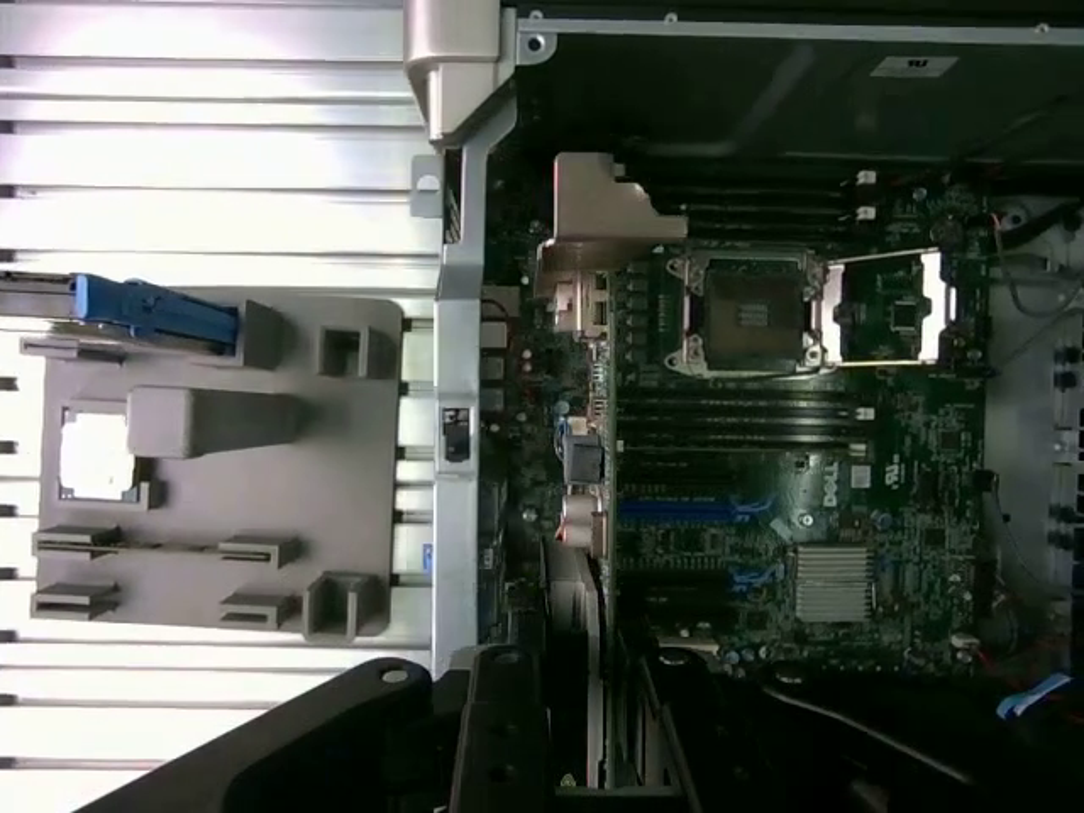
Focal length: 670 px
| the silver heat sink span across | 44 mm |
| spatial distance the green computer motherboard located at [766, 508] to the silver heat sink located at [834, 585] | 60 mm |
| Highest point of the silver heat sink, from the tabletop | 19 mm |
